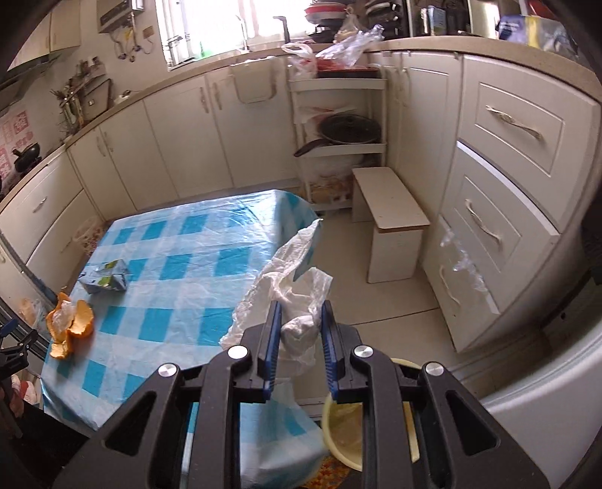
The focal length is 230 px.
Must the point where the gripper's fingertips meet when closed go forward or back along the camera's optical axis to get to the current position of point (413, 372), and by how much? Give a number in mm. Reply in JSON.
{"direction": "back", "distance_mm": 59}

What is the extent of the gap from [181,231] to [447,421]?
48.5cm

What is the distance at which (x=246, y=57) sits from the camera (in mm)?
719

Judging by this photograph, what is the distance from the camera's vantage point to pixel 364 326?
68.7cm

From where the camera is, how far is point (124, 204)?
120.3 cm

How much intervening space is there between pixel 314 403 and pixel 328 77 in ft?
3.48

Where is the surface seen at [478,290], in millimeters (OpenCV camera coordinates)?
(397, 85, 403)

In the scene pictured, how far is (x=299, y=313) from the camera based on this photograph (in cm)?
12.2

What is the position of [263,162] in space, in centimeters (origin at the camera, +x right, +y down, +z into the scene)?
(-19.1, -46.3, 112.7)

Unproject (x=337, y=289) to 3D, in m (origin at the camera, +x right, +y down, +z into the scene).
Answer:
(0.129, 0.129, 0.799)

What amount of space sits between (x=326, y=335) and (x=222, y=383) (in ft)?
0.15

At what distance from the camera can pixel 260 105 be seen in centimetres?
90.5

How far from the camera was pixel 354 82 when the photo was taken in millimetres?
651

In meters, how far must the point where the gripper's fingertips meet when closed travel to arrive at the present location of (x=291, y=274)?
0.03

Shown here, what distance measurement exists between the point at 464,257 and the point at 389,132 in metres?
0.61

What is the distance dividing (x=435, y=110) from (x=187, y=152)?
1133 millimetres

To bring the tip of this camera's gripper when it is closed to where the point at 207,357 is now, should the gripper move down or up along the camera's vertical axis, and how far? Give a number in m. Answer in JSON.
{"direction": "down", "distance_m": 0.089}

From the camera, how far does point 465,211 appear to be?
0.44m

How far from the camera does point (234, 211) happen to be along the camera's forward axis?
445mm

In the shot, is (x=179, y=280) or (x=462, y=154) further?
(x=462, y=154)

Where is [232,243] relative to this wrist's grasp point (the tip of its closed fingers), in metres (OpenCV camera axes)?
(-0.116, -0.051, 0.249)

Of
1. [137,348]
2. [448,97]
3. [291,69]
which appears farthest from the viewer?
[291,69]

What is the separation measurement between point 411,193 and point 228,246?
65.9 centimetres

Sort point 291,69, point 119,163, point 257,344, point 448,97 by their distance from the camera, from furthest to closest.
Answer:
point 119,163, point 291,69, point 448,97, point 257,344

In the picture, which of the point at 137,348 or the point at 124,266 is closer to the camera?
the point at 137,348

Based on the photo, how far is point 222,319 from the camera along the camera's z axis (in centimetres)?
27.8
